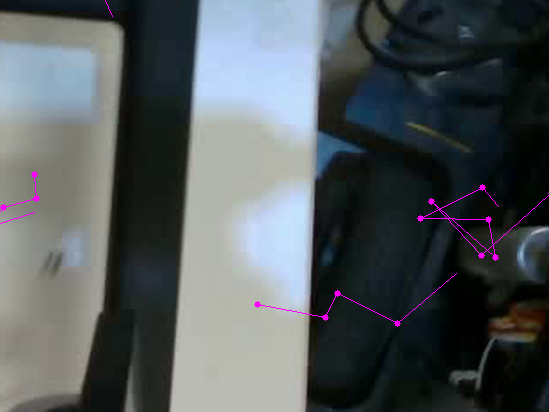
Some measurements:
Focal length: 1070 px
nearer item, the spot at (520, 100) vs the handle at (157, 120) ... the handle at (157, 120)
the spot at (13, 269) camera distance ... 28.4 cm
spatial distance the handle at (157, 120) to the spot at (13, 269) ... 8.5 cm
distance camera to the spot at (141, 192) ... 22.1 cm
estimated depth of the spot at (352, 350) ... 71.5 cm
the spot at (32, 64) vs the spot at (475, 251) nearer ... the spot at (32, 64)
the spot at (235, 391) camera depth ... 29.4 cm
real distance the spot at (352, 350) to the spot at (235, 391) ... 42.7 cm
